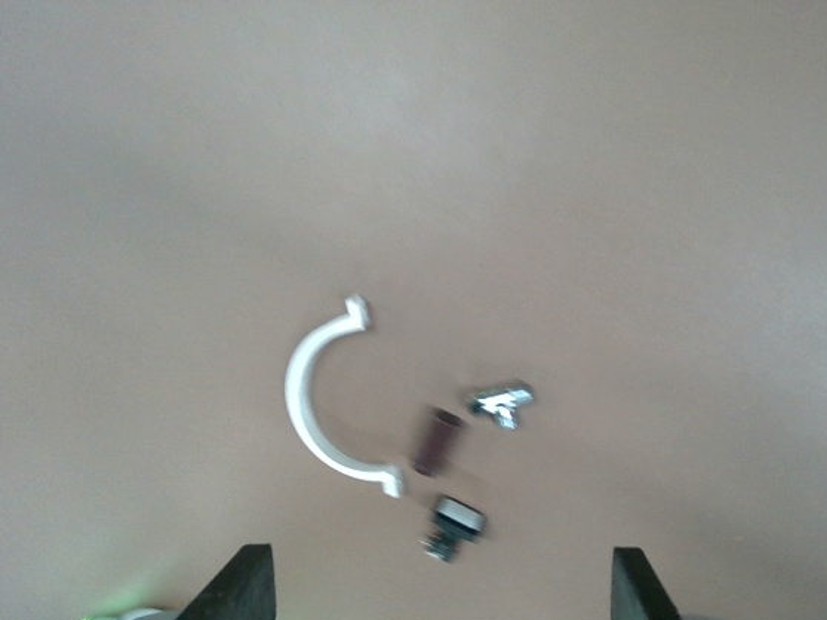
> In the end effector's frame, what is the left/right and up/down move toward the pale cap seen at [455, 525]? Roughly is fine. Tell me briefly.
The gripper should go 1cm to the left and 13cm down.
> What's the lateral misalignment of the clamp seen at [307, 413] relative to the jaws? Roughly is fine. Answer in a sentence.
To be in line with the clamp seen at [307, 413], the fingertips should slide 16cm to the left.
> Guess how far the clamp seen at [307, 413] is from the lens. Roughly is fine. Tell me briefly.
The depth of the clamp seen at [307, 413] is 58cm.
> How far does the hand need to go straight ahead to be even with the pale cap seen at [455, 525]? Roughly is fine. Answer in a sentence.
To be level with the pale cap seen at [455, 525], the gripper must still advance 39cm.
